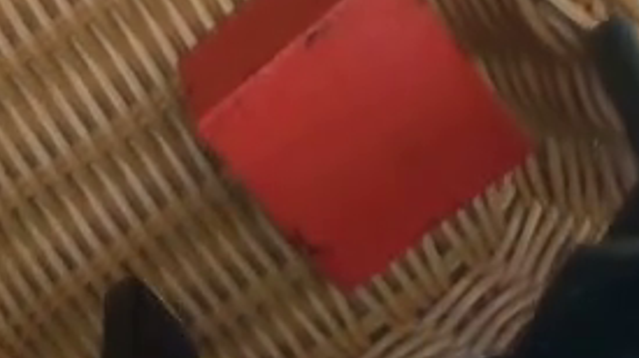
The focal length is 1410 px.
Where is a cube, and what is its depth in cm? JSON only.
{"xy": [352, 98], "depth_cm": 27.5}
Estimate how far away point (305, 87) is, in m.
0.274
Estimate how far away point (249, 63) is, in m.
0.279
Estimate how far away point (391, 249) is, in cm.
29.1
